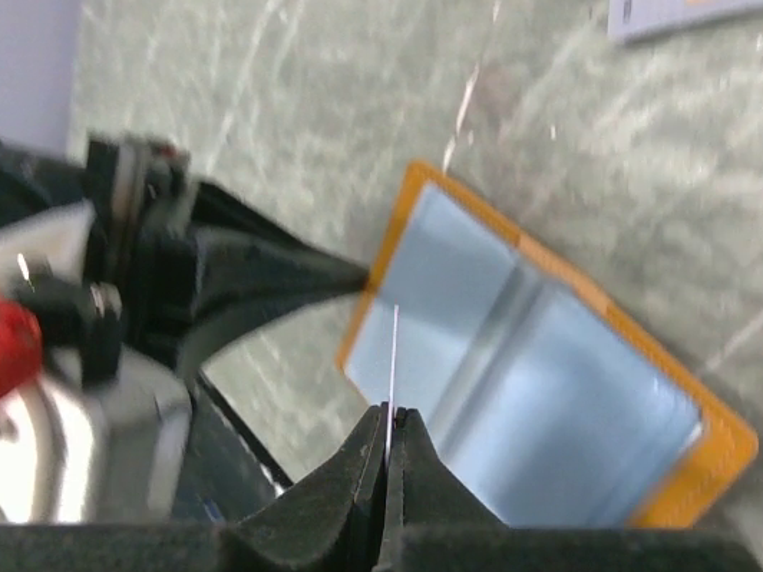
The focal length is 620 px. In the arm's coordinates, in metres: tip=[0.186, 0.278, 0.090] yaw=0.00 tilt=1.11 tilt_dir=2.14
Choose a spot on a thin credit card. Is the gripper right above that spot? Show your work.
Thin credit card: at (393, 360)
Going straight down, the gripper lands at: (563, 398)
Offset right in the picture ≈ -0.078 m
Offset up in the picture ≈ 0.009 m
Picture right, in the arm's axes = (cos(yaw), sin(yaw)) = (cos(0.00), sin(0.00)) = (1.000, 0.000)
Picture up, in the arm's axes = (-sin(yaw), cos(yaw)) = (0.000, 1.000)
Move = offset right × picture right + offset up × picture up = -0.078 × (1.000, 0.000) + 0.009 × (0.000, 1.000) = (-0.078, 0.009) m
Goal = tip + move = (0.186, 0.278) + (-0.078, 0.009) = (0.108, 0.287) m
Distance to move = √((-0.078)² + 0.009²) = 0.079 m
Lined up (within 0.02 m)? 0.079 ≥ 0.02, so no
